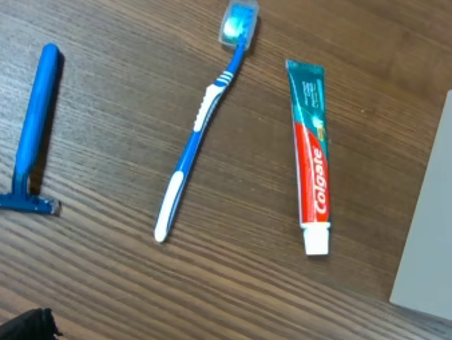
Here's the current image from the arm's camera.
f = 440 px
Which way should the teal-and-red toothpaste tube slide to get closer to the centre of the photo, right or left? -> left
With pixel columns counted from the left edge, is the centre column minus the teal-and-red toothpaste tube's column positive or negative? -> negative
